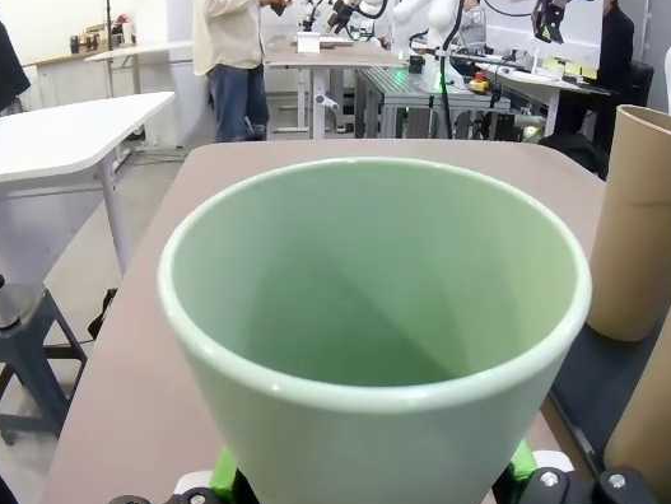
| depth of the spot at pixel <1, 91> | 272 cm |
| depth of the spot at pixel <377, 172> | 11 cm |
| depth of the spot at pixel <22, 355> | 98 cm |
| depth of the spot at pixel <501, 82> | 202 cm |
